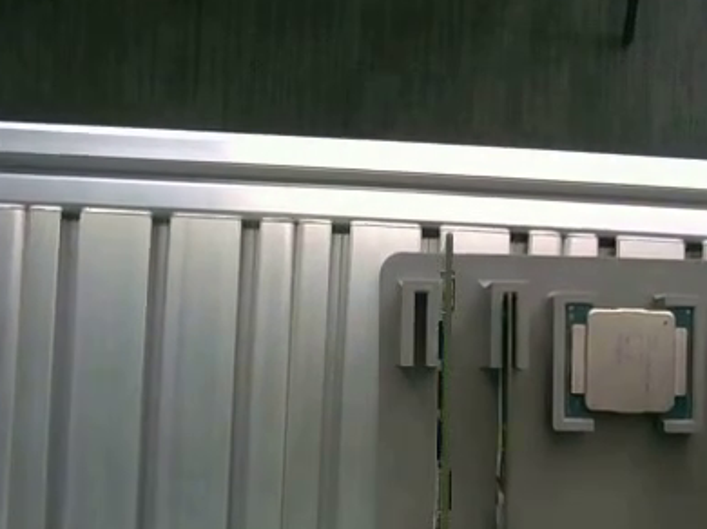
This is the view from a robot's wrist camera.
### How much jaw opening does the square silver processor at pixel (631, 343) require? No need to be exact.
4 centimetres.

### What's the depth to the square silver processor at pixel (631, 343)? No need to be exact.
30 centimetres.

